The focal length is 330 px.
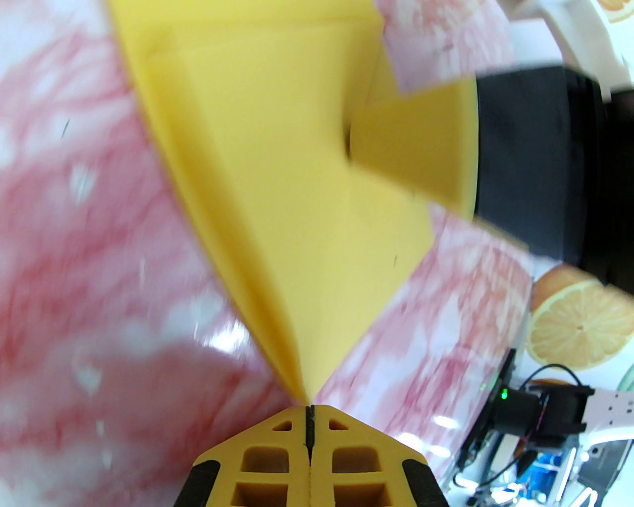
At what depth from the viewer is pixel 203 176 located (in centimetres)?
6.5

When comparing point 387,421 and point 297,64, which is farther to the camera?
point 387,421

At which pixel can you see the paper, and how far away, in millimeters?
(296, 198), 84 millimeters

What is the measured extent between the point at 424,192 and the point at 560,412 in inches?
15.42

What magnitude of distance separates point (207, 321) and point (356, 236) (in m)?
0.053

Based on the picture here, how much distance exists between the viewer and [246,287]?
0.250 feet

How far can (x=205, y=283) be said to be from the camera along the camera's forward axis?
0.069 m

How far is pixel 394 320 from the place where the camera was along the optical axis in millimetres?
126

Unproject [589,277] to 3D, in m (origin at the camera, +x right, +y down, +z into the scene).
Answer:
(0.088, 0.007, 0.074)

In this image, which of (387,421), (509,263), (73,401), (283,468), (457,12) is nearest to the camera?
(73,401)

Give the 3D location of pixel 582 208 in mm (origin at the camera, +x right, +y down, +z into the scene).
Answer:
(78, -13, 68)

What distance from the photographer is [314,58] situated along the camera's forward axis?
3.24 inches

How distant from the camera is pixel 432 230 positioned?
5.61 inches

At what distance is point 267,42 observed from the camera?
7.1 cm

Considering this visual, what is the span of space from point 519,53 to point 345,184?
0.554m

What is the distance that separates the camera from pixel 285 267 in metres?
0.084

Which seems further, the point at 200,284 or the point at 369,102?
the point at 369,102

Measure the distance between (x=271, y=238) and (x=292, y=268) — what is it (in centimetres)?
1.1
